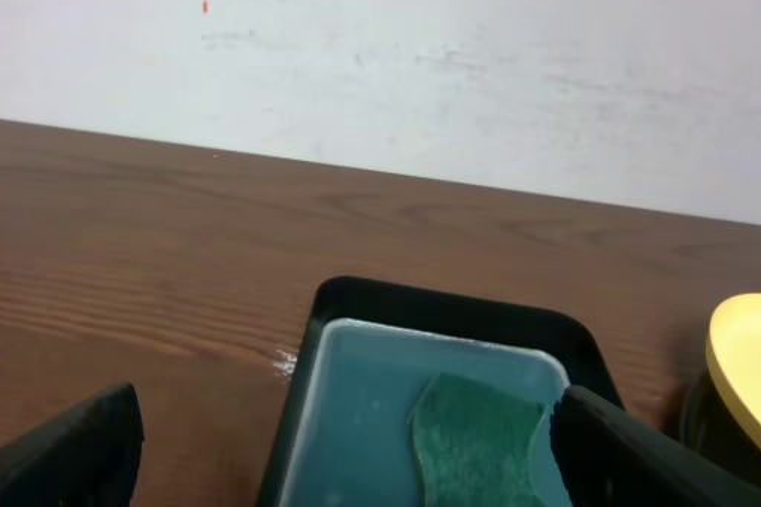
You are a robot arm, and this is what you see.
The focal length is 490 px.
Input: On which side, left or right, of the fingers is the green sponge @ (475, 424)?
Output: Right
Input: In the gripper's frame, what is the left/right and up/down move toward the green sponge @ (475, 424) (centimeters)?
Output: 6.9 cm to the right / 13.2 cm down
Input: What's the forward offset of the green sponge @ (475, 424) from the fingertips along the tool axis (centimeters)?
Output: Roughly 12.0 cm
